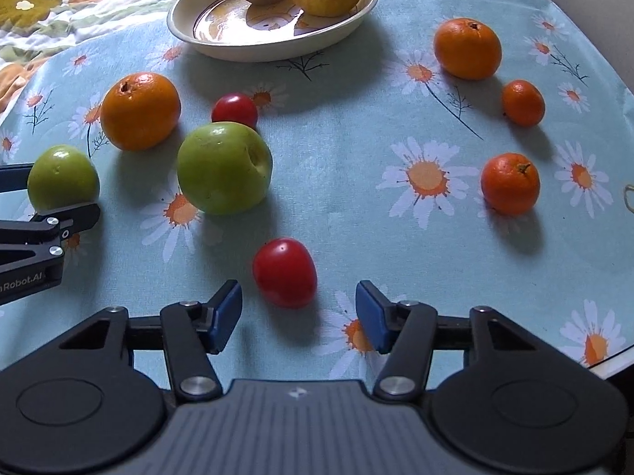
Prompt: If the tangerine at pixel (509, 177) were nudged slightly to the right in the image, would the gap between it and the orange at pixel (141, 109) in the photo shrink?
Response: no

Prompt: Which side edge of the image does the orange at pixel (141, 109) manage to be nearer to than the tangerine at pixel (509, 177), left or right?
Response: left

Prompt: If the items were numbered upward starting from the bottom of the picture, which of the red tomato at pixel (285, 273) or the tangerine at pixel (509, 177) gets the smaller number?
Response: the red tomato

